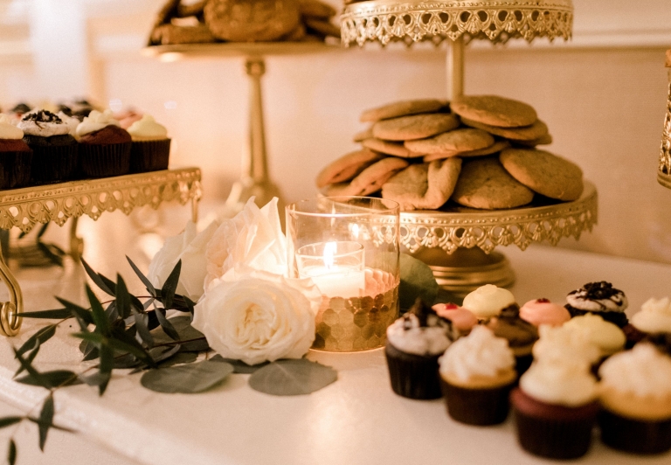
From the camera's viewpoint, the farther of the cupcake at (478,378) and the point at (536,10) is the point at (536,10).
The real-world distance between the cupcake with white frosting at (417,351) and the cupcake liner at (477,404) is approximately 2 in.
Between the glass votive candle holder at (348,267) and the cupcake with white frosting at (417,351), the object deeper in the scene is the glass votive candle holder.
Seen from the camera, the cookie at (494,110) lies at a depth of 32 in.
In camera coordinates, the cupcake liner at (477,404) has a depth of 23 in.
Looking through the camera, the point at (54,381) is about 25 in away.
